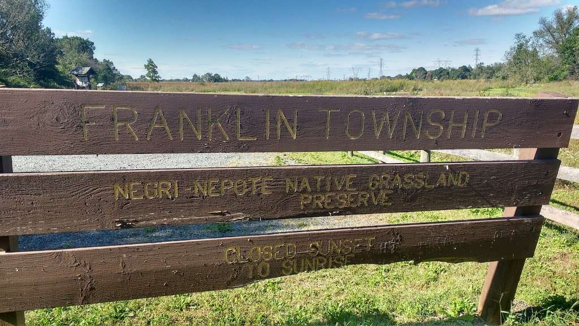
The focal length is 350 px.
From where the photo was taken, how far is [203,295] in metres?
3.46

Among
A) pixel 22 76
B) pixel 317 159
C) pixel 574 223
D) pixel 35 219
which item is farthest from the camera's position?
pixel 22 76

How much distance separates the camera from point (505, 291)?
108 inches

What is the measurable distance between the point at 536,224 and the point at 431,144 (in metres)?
1.12

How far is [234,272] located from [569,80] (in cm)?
4478

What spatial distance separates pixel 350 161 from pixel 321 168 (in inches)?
311

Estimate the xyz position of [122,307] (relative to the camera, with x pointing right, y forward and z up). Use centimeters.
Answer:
(-150, 314, -130)

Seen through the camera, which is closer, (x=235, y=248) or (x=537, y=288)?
(x=235, y=248)

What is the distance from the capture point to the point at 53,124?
1.77 meters

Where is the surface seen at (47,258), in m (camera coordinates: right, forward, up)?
(-1.33, 1.92, -0.53)

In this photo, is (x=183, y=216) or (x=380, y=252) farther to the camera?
(x=380, y=252)

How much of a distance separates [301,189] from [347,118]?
1.69 ft

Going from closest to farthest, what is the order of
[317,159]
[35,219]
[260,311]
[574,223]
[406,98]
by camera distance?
[35,219] < [406,98] < [260,311] < [574,223] < [317,159]

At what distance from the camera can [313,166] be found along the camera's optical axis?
2.15m

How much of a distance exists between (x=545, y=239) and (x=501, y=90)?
26.2 metres

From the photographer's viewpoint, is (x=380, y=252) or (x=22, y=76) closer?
(x=380, y=252)

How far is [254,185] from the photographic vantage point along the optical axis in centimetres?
208

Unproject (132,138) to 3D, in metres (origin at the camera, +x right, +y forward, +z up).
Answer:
(-0.84, 1.86, 0.13)

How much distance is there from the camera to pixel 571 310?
2791 millimetres

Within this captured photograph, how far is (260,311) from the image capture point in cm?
315

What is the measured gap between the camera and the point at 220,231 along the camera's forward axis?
5.22 m

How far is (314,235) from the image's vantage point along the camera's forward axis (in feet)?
7.38

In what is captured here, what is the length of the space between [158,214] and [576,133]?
669 centimetres
